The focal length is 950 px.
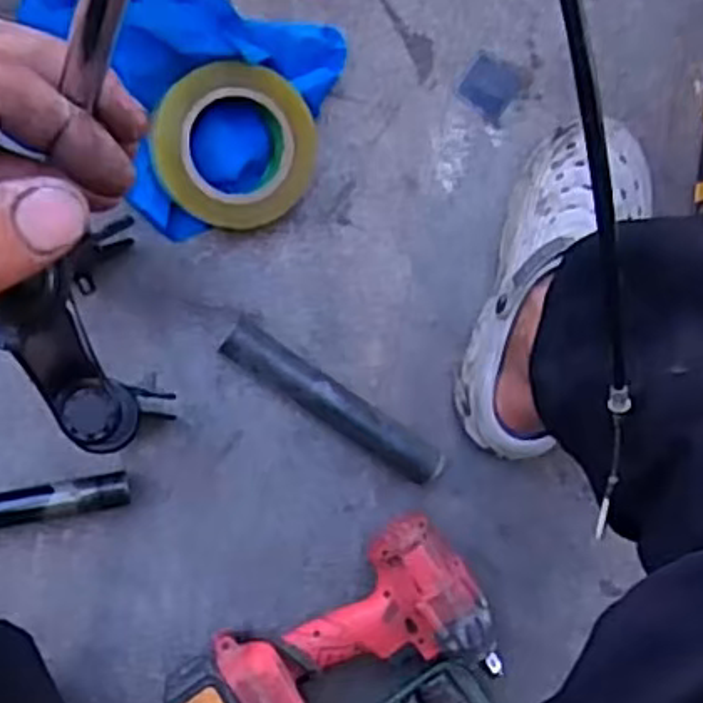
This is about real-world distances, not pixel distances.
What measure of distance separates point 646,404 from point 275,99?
1.248 feet

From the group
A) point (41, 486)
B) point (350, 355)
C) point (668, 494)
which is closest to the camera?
point (668, 494)

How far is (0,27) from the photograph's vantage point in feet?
0.933

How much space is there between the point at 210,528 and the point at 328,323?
19.6 centimetres

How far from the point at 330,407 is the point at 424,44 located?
32.4 cm

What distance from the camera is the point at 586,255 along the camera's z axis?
0.647 m

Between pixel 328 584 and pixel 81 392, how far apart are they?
1.298 ft

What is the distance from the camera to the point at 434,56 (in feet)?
2.719

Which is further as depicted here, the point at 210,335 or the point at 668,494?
the point at 210,335

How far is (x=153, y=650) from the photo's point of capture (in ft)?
2.462

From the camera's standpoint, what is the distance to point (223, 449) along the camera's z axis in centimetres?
77.6

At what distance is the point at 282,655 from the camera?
72.0cm

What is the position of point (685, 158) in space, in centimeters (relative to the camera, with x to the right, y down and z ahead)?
(29.1, -16.8, 84.3)

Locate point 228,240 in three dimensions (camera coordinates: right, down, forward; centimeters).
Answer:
(-10.2, -9.1, 78.6)

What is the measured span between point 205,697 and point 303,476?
193mm

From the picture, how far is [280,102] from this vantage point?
730mm

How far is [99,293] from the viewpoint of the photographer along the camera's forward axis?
752 millimetres

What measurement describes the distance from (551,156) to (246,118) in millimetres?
249

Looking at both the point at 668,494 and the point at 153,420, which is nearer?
the point at 668,494

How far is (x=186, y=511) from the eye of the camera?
76.9 cm

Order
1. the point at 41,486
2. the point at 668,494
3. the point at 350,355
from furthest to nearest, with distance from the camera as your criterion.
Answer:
the point at 350,355 → the point at 41,486 → the point at 668,494

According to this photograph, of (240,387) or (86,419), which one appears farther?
(240,387)

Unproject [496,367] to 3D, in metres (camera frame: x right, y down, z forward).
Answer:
(0.115, 0.013, 0.756)
